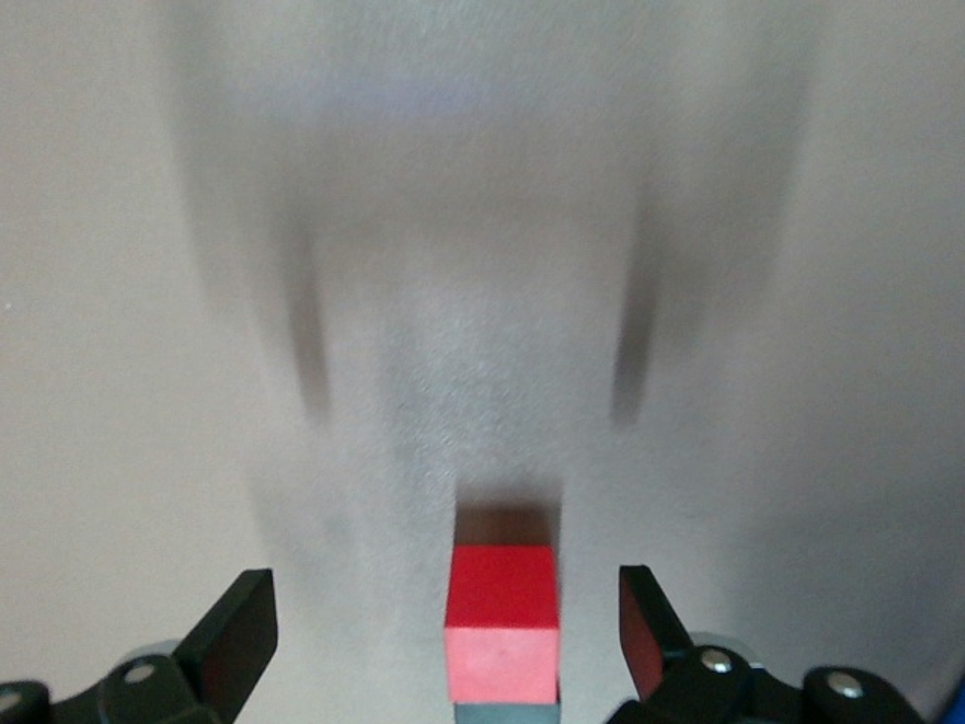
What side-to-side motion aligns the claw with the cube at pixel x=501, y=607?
Right by 1.6 centimeters
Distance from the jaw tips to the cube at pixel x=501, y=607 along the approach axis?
1.4 centimeters
